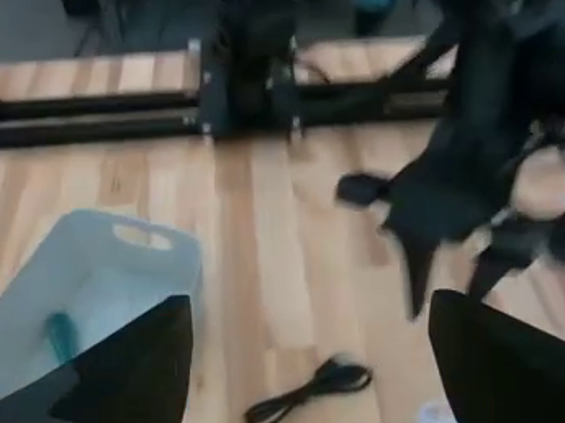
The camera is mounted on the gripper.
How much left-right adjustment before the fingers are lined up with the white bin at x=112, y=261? It comes to 15.4 centimeters left.
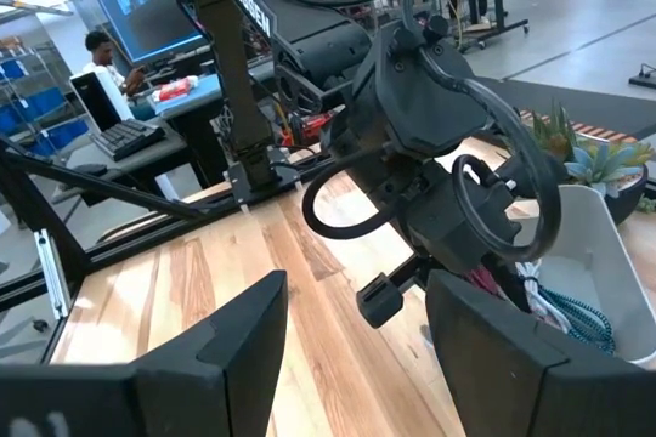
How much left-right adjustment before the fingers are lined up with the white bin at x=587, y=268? It comes to 23.8 centimeters right.
